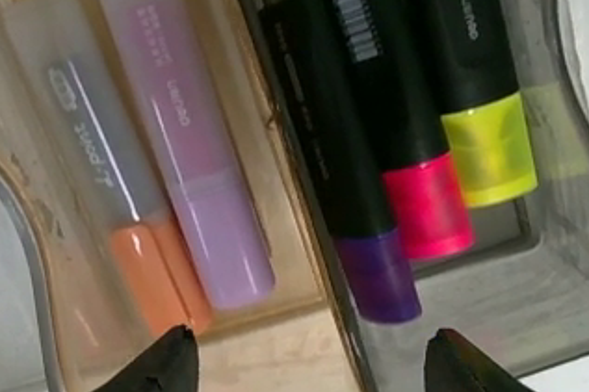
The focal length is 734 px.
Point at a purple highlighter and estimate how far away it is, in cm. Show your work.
Pixel: (205, 192)
Endpoints: (149, 135), (220, 110)
Span in pixels = sqrt((220 - 149)^2 + (135 - 110)^2) = 75 px
Physical span: about 2.3 cm
Depth = focal length * physical span / span in pixels = 734 * 2.3 / 75 = 22.5 cm
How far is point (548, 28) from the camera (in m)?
0.194
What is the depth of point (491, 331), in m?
0.220
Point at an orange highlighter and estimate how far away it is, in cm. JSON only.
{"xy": [136, 285], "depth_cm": 23.9}
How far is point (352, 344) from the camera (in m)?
0.193
